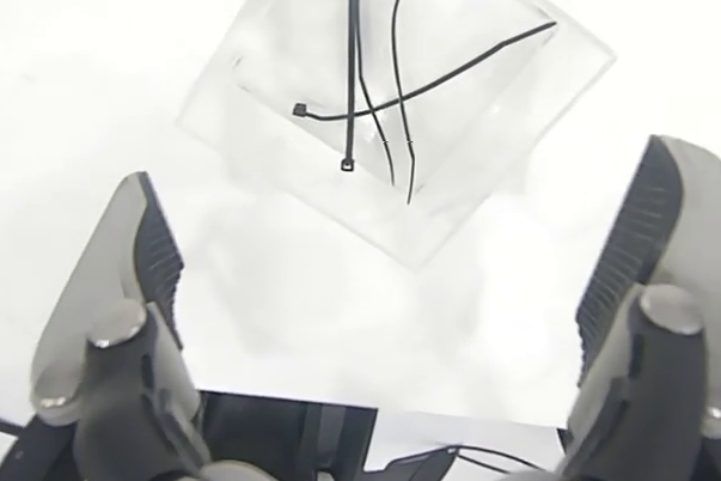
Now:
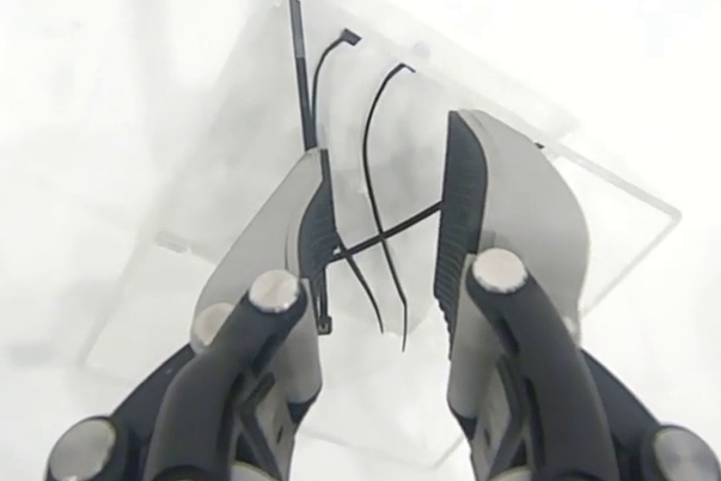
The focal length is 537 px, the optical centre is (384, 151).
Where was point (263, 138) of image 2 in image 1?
[320, 2]
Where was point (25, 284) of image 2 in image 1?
[136, 108]
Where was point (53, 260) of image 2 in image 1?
[158, 90]
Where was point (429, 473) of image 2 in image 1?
[429, 343]
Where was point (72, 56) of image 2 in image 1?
out of view
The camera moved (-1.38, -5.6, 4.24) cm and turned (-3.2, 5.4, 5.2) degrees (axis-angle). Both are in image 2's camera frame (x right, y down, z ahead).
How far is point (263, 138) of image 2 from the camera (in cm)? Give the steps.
Match in image 1: (320, 2)
Lens distortion: small
Corrected for the turn = (320, 2) rotated by (3.2, -5.4, -5.2) degrees = (251, -25)
Parallax in y = -25 - 138 = -163 px
Pixels from centre = -25 - 151 = -176 px
Depth = (focal length * move down - pixels from centre * move ahead) / parallax = (537 * (-5.6) - (-176) * 4.24) / (-163) = (-3007.2 - (-746.24)) / (-163) = -2260.96 / (-163) = 13.9 cm
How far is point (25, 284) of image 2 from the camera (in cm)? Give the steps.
Match in image 1: (136, 108)
Lens distortion: small
Corrected for the turn = (136, 108) rotated by (3.2, -5.4, -5.2) degrees = (66, 101)
Parallax in y = 101 - 284 = -183 px
Pixels from centre = 101 - 151 = -50 px
Depth = (focal length * move down - pixels from centre * move ahead) / parallax = (537 * (-5.6) - (-50) * 4.24) / (-183) = (-3007.2 - (-212)) / (-183) = -2795.2 / (-183) = 15.3 cm
